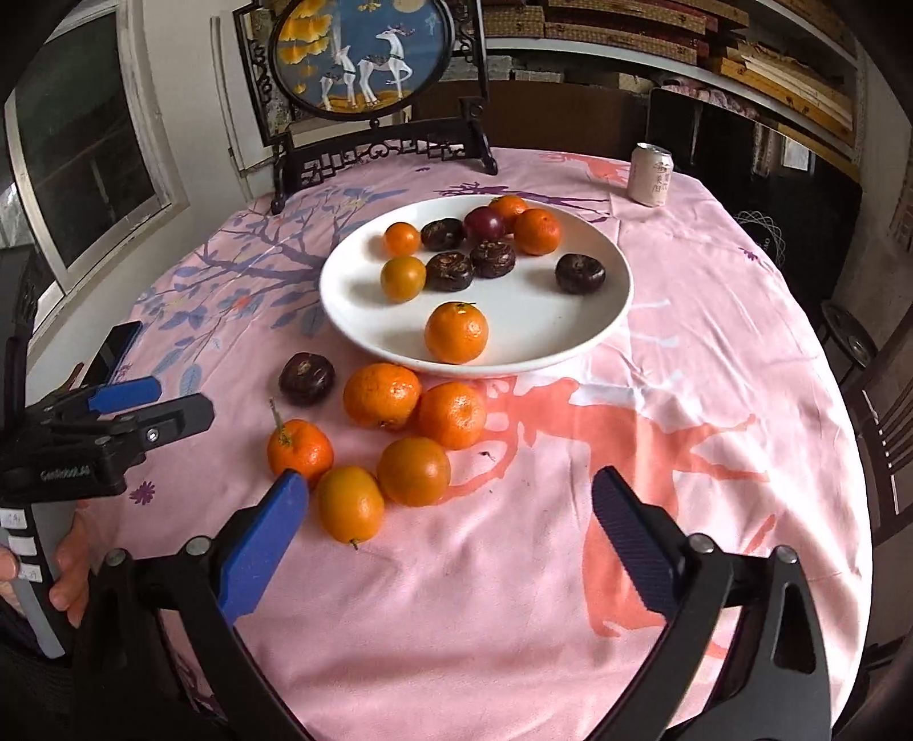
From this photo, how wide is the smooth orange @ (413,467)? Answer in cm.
about 3.6 cm

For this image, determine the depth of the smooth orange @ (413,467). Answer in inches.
about 6.4 in

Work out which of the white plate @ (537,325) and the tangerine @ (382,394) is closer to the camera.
the tangerine

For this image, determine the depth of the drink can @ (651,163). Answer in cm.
about 36.7 cm

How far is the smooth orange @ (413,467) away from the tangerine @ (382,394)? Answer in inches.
about 1.7 in

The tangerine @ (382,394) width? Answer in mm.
about 42 mm

